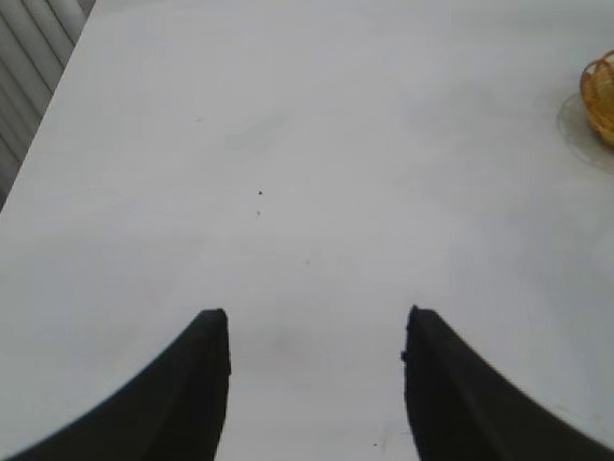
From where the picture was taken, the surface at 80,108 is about 51.0 centimeters away.
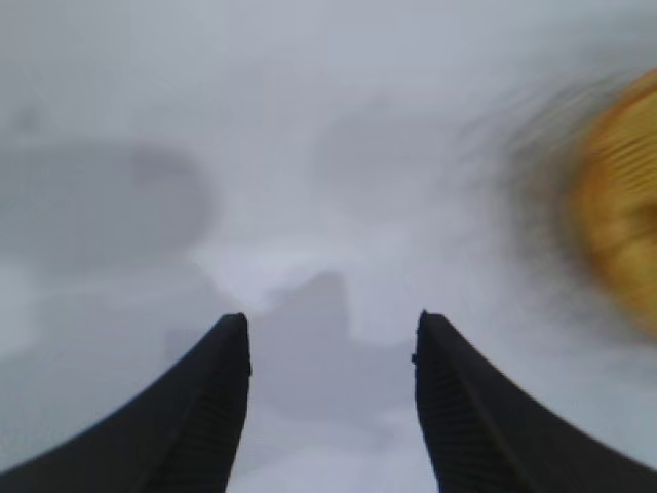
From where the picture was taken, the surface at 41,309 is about 16.8 centimeters away.
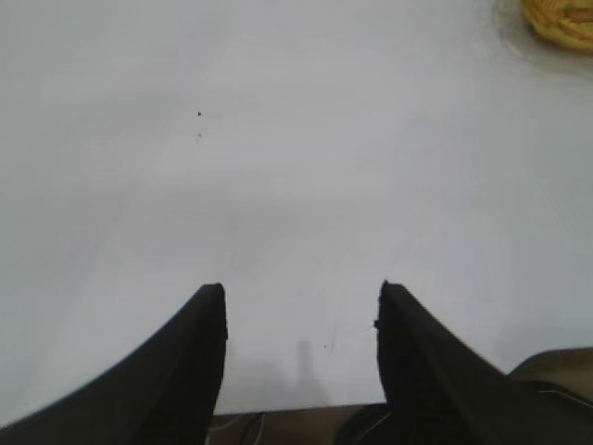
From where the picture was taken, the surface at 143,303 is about 32.4 centimeters away.
